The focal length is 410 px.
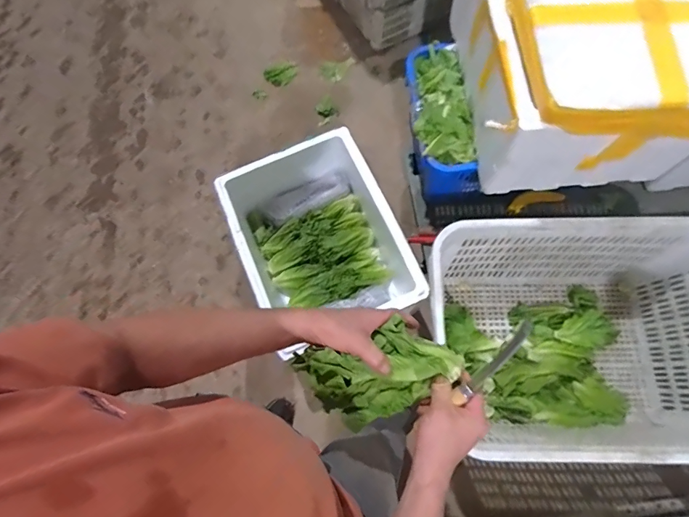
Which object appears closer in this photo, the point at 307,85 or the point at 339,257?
the point at 339,257

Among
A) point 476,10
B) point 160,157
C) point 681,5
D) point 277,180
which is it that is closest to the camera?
point 681,5

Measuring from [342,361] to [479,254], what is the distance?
27.61 inches

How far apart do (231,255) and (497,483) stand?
1.130 metres

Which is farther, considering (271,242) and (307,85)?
(307,85)

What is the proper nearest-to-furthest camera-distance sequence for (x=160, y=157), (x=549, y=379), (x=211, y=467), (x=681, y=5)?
(x=211, y=467) → (x=681, y=5) → (x=549, y=379) → (x=160, y=157)

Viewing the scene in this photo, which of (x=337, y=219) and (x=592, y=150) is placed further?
(x=337, y=219)

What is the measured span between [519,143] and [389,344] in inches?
21.41

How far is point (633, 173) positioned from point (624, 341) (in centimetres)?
50.0

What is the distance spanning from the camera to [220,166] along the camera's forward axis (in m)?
1.565

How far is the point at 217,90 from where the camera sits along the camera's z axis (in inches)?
66.74

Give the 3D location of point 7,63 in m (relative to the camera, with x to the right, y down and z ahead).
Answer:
(-1.496, -0.865, 1.804)

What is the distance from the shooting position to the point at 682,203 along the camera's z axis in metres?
1.290

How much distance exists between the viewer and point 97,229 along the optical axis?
1494 mm

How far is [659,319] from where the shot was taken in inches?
44.25

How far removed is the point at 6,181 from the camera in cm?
154.5

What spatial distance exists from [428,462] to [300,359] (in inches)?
7.83

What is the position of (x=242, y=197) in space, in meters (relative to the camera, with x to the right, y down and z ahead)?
(-0.324, -0.195, 1.293)

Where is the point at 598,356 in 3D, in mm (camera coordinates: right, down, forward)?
(728, 280, 1164)

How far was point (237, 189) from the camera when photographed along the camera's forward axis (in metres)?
1.258

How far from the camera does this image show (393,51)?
1.682 metres

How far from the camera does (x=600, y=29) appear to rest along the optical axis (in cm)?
77.9

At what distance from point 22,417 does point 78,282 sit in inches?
58.34
